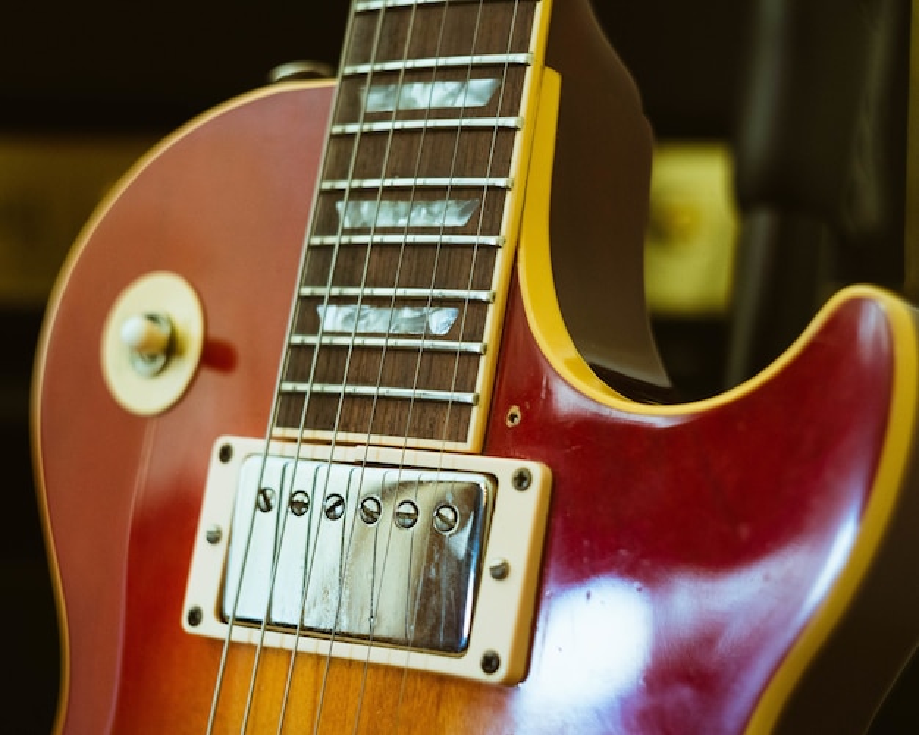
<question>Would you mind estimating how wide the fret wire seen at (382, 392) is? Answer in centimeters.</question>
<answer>0.3 cm</answer>
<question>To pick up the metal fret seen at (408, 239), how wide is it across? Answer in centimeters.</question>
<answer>0.3 cm</answer>
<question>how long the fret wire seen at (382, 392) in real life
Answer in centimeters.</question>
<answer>5.3 cm</answer>
